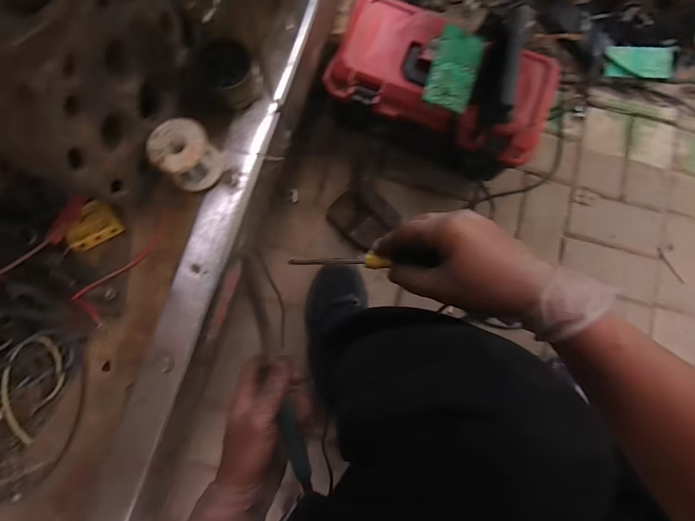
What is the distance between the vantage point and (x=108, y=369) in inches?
14.47

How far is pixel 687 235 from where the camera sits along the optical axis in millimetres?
737

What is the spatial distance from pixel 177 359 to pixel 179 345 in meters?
0.01

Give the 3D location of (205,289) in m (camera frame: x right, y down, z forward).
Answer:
(-0.149, 0.031, 0.389)

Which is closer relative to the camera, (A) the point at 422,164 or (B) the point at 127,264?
(B) the point at 127,264

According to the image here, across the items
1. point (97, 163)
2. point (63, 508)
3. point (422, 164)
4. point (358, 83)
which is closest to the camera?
point (97, 163)

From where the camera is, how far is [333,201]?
726 mm

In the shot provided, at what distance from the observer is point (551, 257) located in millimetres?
735

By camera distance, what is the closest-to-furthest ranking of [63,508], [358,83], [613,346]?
[613,346] < [63,508] < [358,83]

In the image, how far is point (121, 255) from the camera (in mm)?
384

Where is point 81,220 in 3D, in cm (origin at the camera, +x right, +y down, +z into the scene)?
(-26.4, -4.0, 36.8)

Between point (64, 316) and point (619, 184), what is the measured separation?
96.4 centimetres

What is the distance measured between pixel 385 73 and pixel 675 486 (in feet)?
1.87

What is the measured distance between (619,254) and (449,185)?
37.2cm

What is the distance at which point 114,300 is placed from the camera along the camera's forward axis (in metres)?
0.37

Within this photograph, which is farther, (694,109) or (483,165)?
(694,109)

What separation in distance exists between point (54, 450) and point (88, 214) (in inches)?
8.99

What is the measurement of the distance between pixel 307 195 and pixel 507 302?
1.730 feet

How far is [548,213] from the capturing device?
0.73 meters

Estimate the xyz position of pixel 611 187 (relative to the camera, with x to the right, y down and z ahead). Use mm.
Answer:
(559, -154, 784)

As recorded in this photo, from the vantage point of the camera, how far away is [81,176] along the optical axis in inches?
11.66

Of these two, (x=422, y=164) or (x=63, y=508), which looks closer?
(x=63, y=508)

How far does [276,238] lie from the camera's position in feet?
2.36
